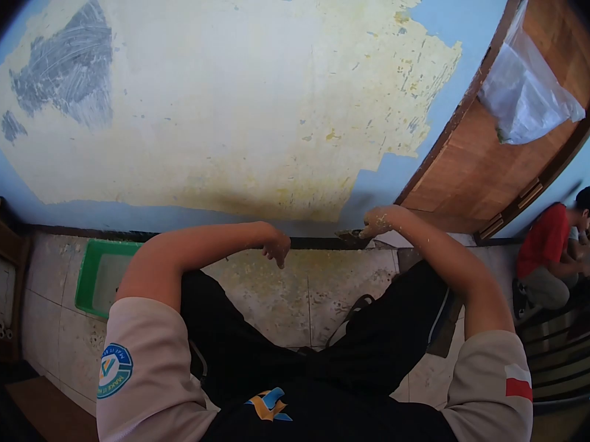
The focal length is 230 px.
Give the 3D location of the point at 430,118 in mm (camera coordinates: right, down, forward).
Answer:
(288, -220, 385)

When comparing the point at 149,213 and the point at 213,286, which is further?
the point at 149,213

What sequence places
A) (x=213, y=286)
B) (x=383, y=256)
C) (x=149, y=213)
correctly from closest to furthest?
(x=213, y=286) → (x=149, y=213) → (x=383, y=256)

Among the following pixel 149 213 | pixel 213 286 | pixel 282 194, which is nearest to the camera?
pixel 213 286

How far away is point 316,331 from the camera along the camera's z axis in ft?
2.506

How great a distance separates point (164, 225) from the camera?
712 millimetres

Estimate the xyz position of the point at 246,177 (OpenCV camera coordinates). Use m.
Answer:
(-0.118, -0.106, 0.539)

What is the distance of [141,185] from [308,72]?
0.533 meters

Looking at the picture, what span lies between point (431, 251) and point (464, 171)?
0.563m

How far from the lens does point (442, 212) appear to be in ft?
3.095

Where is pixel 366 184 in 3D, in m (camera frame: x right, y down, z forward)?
(0.189, -0.098, 0.579)

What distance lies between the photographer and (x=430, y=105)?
358mm

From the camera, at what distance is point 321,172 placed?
53.8 centimetres

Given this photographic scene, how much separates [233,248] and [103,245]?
0.717 metres

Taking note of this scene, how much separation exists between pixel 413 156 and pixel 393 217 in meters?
0.178

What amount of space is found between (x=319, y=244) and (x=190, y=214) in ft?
2.831

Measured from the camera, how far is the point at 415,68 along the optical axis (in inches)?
11.52

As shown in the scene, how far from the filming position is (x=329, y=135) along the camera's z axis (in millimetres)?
439

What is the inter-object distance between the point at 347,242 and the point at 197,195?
47.0cm

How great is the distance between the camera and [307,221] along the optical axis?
748 mm

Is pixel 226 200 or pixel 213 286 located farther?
pixel 226 200

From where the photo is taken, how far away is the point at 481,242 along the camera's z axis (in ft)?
3.386
